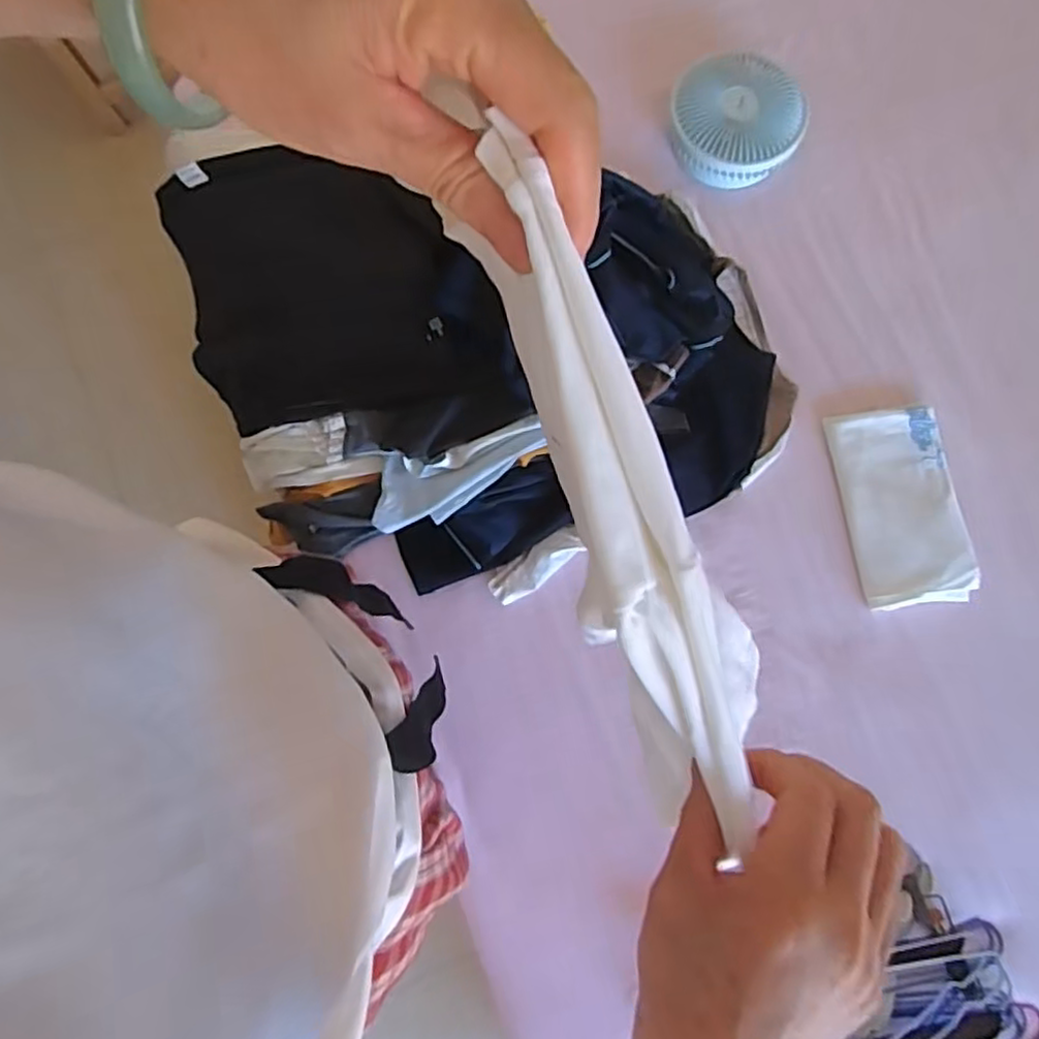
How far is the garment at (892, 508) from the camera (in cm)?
88.1
